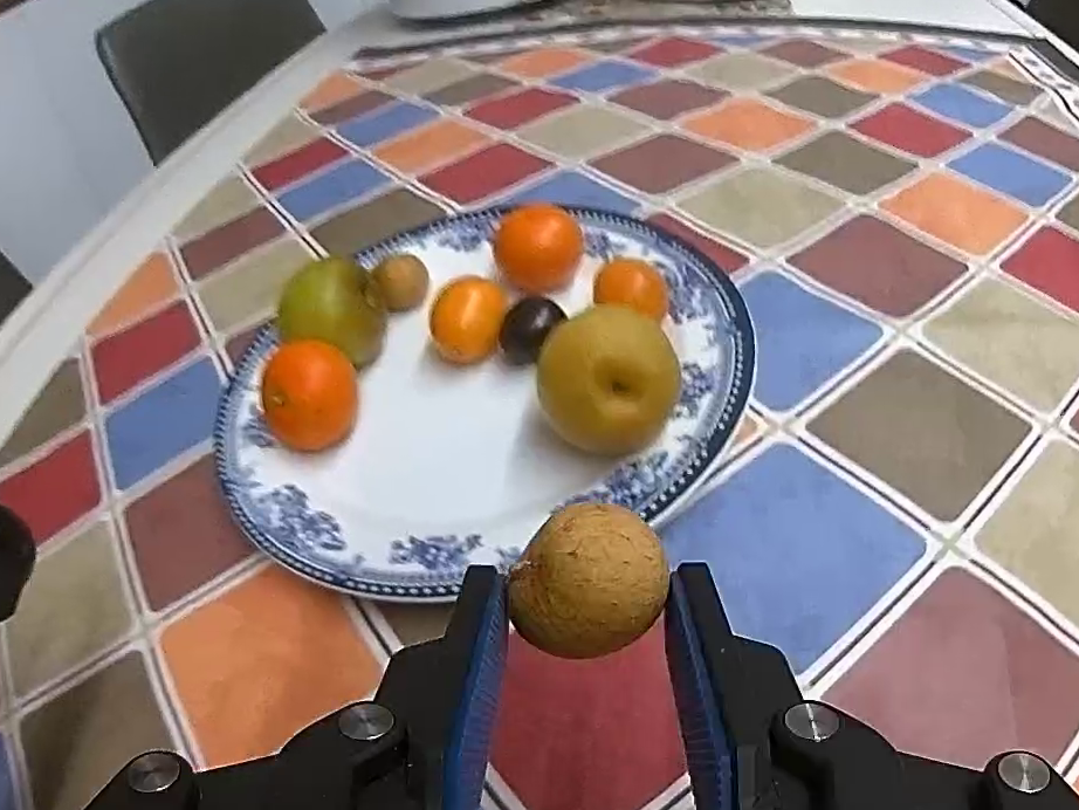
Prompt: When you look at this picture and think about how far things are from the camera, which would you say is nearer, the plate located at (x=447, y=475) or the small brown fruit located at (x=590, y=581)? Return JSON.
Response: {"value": "small brown fruit"}

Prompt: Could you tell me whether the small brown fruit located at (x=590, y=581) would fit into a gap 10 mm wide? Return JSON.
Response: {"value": false}

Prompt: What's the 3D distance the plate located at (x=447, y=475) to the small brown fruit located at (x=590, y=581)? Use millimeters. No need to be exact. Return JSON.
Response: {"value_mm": 149}

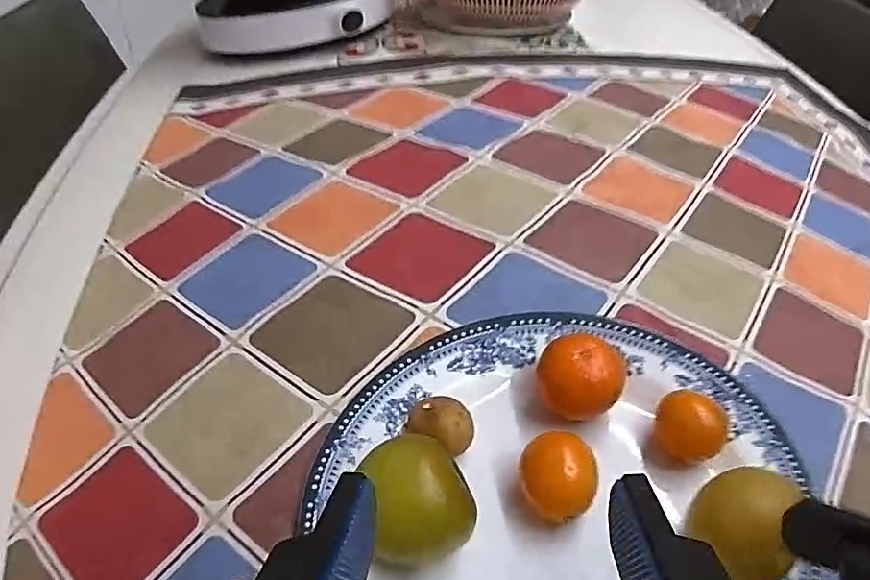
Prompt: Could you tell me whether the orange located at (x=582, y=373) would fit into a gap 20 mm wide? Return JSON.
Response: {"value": false}

